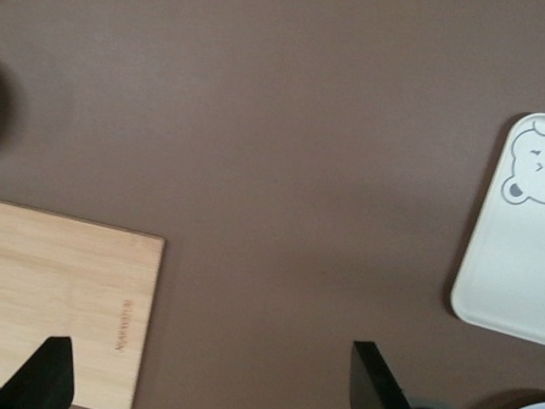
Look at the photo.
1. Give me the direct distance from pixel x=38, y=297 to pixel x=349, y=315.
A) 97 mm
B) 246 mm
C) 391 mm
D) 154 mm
C) 391 mm
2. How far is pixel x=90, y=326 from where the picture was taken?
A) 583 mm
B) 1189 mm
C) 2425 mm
A) 583 mm
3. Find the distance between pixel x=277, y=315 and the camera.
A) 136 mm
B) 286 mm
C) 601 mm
C) 601 mm
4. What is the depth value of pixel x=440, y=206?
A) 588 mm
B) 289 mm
A) 588 mm
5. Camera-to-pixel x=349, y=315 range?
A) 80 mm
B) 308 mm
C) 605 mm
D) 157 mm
C) 605 mm
